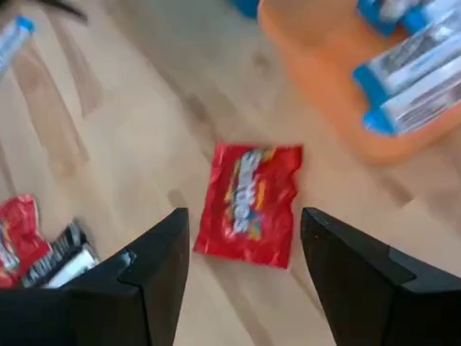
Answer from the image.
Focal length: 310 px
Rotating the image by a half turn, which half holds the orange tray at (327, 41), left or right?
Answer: Left
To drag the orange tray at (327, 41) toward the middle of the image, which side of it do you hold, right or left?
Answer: Left
